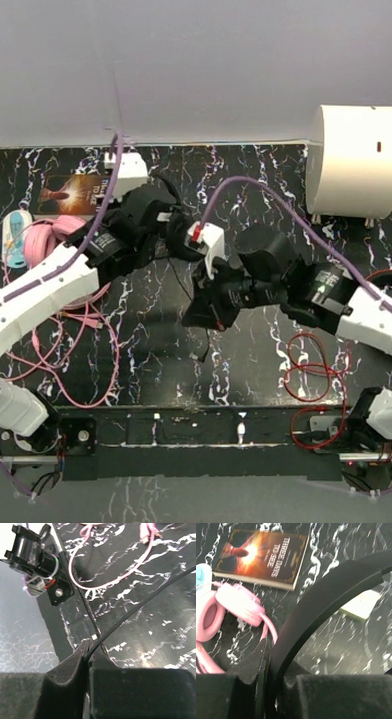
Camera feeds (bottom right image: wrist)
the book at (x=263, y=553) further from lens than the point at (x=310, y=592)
yes
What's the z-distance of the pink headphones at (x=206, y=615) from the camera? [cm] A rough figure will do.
~33 centimeters
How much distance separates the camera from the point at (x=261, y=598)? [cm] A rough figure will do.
~40 centimeters
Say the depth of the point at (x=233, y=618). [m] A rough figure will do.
~0.40 meters
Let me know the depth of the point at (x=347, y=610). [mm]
~347 millimeters
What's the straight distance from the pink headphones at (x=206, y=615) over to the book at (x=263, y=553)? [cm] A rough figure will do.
~20 centimeters
